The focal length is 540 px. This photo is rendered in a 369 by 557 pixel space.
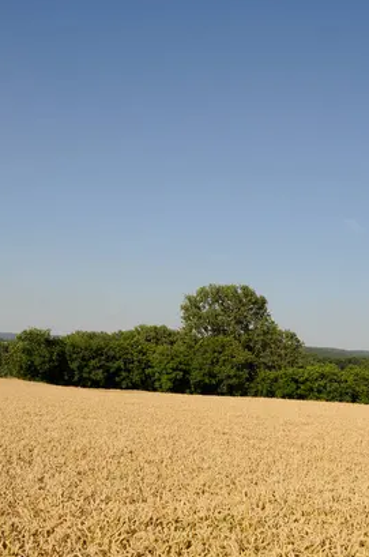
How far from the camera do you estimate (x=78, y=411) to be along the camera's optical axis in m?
19.8

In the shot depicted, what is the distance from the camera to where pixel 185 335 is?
67.5 m

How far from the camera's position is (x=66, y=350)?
5306cm

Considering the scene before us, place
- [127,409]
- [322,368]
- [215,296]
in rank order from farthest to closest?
[215,296]
[322,368]
[127,409]

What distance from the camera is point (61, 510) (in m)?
5.31

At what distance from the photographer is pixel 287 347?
6586cm

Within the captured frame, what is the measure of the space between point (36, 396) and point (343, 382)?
2659 cm

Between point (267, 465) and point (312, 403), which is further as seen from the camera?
point (312, 403)

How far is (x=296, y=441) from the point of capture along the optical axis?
13.4 metres

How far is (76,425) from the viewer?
1503 cm

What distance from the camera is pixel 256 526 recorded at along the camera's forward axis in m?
4.85

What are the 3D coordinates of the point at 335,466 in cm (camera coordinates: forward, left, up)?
(913, -262, -328)

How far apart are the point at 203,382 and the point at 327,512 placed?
46401 mm

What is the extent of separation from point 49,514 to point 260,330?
63744 millimetres

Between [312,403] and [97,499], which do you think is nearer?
[97,499]

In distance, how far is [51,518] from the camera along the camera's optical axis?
5.10 metres

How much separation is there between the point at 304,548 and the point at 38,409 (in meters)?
16.8

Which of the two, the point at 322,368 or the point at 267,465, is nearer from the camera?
the point at 267,465

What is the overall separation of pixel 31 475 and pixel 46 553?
3281mm

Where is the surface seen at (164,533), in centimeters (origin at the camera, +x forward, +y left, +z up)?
(450, 17, -216)

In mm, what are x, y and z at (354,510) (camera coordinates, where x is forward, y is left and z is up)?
(5602, -1823, -2495)

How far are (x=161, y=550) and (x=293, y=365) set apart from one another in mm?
62284

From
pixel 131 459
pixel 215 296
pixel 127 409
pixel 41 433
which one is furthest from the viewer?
pixel 215 296
